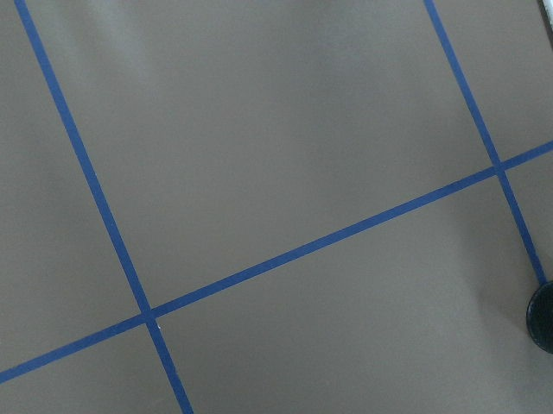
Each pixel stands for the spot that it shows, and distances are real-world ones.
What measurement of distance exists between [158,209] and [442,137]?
30.8 cm

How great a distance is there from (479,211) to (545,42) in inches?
8.15

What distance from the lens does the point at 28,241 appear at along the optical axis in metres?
0.389

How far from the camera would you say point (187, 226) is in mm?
404

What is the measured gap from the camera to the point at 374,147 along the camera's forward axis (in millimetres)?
424

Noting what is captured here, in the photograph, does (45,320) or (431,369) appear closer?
(45,320)

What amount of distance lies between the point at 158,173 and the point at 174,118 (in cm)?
5.8

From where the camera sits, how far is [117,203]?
0.398 metres

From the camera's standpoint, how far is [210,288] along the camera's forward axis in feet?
1.328

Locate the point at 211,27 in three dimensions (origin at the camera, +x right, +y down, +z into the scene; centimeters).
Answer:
(-6.7, -18.6, 41.0)

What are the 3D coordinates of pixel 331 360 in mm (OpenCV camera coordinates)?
(57, 157, 414)

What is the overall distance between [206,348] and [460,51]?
1.359ft

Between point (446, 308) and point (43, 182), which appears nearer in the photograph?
point (43, 182)

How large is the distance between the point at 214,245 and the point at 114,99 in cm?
17.7

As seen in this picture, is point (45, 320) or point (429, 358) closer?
point (45, 320)

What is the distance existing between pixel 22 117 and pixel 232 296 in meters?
0.271

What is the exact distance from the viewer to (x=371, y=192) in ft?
1.385

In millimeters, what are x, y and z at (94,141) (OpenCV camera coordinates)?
(-180, -66, 397)

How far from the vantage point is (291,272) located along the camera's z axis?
41.2cm

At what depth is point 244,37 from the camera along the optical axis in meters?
0.413

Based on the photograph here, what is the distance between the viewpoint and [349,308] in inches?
16.43
